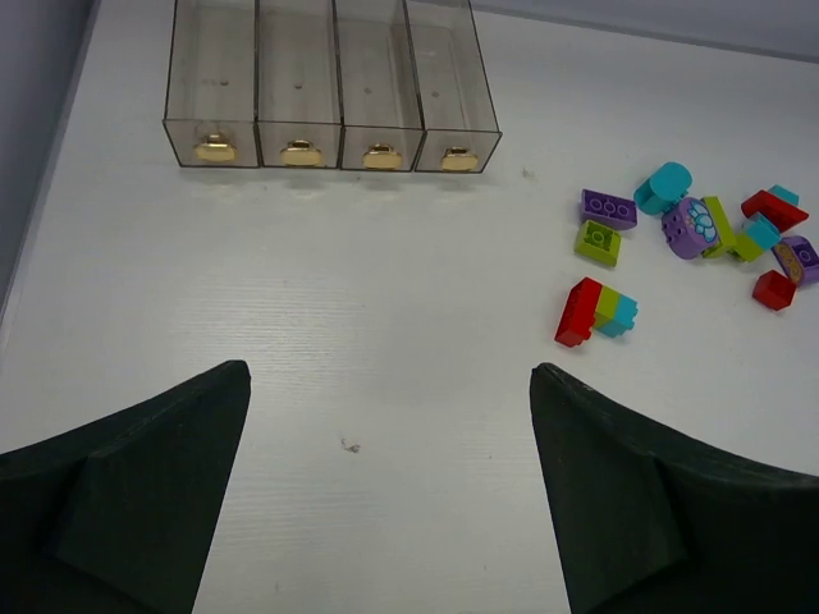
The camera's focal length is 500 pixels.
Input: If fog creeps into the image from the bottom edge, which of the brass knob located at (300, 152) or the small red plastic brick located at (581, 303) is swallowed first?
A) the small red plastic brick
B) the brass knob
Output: A) the small red plastic brick
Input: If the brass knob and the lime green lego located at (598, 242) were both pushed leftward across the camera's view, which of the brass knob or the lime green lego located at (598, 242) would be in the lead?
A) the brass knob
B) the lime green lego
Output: A) the brass knob
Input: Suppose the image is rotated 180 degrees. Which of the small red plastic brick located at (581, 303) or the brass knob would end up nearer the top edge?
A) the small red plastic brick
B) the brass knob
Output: A) the small red plastic brick
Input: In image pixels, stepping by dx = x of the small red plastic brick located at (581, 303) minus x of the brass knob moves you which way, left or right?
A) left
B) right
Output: B) right
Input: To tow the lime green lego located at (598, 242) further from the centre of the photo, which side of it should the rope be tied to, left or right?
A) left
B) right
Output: B) right
